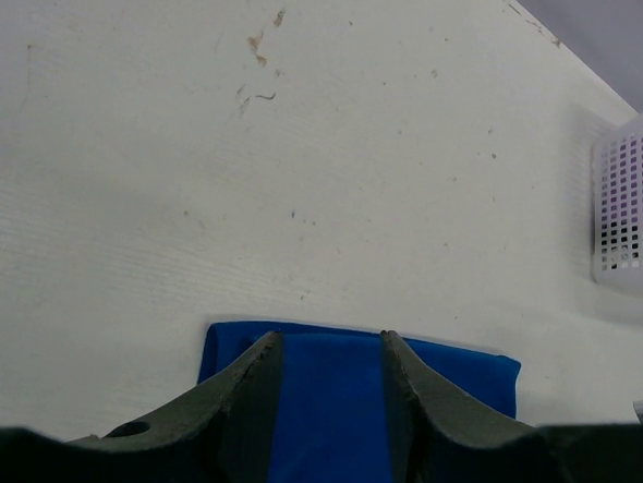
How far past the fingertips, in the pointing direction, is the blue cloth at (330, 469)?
16 mm in the pointing direction.
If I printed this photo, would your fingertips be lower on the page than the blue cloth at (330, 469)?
No.
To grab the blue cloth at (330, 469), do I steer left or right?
Should be left.
